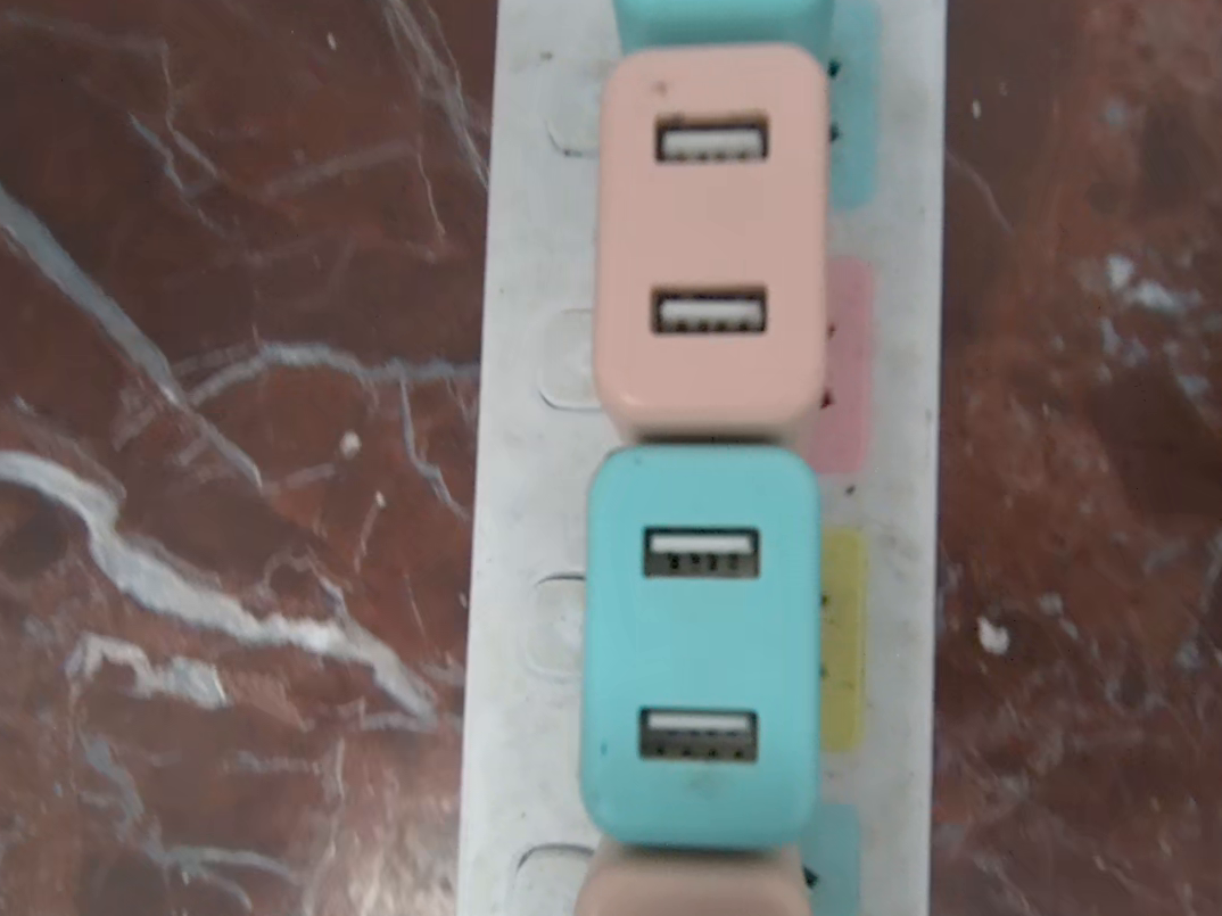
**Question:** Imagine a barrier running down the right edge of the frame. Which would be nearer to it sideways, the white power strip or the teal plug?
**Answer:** The white power strip.

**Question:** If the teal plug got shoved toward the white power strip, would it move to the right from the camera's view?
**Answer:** Yes.

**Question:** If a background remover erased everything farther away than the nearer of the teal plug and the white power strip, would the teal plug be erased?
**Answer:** No.

